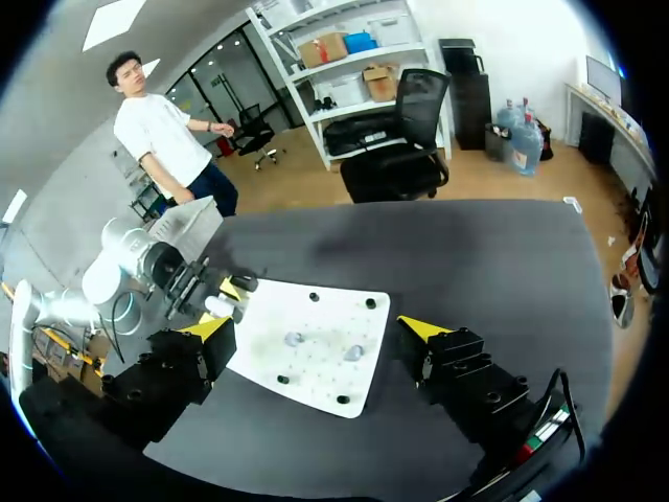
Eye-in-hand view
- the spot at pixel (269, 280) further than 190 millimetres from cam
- yes
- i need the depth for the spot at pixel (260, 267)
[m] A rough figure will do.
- 0.40 metres
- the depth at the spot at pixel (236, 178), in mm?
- 3088 millimetres
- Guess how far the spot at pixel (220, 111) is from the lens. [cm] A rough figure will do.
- 363 centimetres
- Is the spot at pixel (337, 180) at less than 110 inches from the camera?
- yes
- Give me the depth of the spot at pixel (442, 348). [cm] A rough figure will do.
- 6 centimetres
